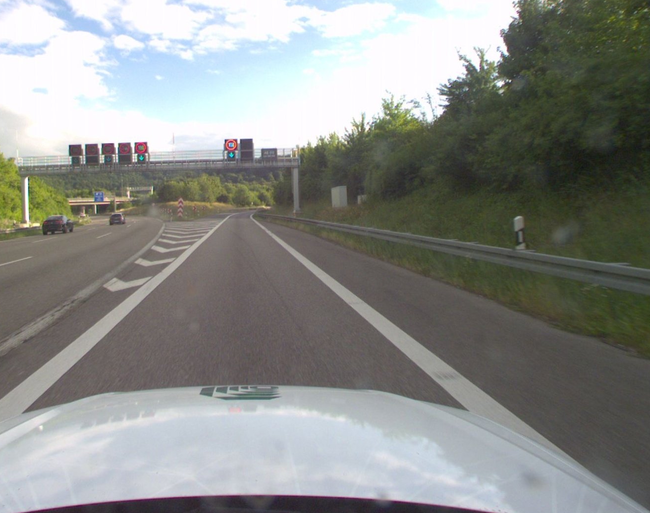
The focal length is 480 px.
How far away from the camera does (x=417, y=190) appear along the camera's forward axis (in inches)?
1153

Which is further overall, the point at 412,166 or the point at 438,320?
the point at 412,166

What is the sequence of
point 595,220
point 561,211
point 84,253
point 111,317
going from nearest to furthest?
point 111,317, point 595,220, point 561,211, point 84,253

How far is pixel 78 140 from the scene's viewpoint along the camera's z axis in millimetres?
46475

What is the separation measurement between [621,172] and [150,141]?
147 ft

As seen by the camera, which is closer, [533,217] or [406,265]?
[406,265]

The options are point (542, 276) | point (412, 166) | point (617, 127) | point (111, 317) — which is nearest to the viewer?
point (111, 317)

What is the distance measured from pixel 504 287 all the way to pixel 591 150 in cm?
864

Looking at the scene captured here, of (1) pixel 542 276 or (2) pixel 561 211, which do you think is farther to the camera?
(2) pixel 561 211

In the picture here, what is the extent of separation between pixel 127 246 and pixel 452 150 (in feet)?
47.9

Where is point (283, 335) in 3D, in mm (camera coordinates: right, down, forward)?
(-563, 928, 5936)

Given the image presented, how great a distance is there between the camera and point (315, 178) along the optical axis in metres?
60.6

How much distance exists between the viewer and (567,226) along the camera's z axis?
15.0 metres

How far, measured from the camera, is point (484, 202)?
19.7 m

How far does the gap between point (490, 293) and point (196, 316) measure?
5.03m

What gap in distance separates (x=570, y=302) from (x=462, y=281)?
3.07 meters

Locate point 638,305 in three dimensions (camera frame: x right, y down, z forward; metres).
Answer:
(3.54, 0.52, 6.55)

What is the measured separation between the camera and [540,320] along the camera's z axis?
722 cm

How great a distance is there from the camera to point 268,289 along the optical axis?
29.9 feet

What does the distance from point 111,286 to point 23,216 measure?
4782 cm

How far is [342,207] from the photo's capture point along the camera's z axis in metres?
38.4

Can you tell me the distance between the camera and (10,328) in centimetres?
573

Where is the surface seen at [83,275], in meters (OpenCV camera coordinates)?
(-5.68, 0.47, 10.50)
